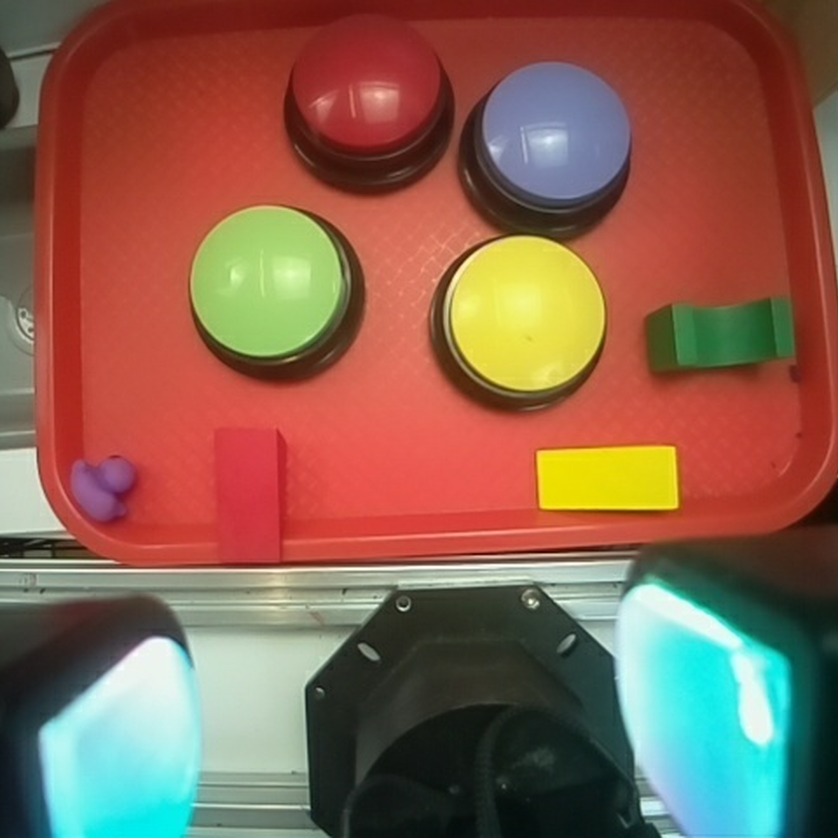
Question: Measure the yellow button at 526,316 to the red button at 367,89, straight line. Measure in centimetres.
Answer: 13.1 cm.

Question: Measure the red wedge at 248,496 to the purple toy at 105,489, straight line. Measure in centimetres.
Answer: 7.7 cm.

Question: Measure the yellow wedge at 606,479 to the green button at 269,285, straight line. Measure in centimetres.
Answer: 18.5 cm.

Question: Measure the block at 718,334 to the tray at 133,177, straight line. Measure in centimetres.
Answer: 31.5 cm.

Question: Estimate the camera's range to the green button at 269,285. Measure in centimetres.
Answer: 26.5 cm.

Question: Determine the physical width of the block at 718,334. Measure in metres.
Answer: 0.030 m.

